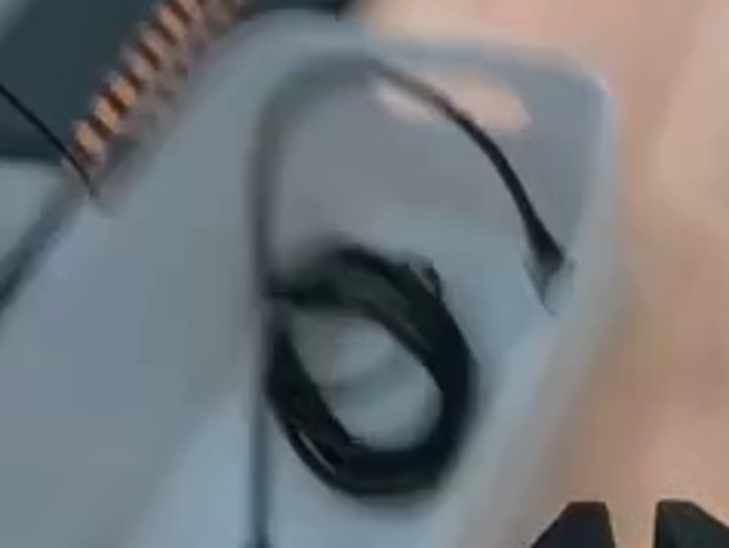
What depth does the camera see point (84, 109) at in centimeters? 203.8 cm
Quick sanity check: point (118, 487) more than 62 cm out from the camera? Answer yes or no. no
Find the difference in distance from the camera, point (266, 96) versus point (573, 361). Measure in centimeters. 4.8 cm
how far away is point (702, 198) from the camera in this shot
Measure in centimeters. 34.5 cm
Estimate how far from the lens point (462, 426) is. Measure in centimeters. 31.6 cm
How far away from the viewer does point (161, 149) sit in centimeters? 35.0 cm
